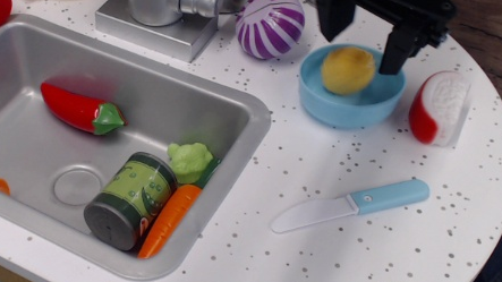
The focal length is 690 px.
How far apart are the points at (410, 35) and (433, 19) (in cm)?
2.1
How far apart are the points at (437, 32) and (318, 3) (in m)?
0.08
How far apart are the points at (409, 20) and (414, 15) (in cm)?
0.4
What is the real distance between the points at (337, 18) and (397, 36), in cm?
5.8
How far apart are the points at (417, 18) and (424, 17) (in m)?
0.004
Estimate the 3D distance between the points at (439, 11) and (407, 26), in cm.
2.1
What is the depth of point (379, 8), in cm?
43.7
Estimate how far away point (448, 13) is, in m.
0.40
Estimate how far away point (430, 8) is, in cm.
40.4
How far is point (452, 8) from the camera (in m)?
0.40
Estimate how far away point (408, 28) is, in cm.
41.7
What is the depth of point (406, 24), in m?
0.42
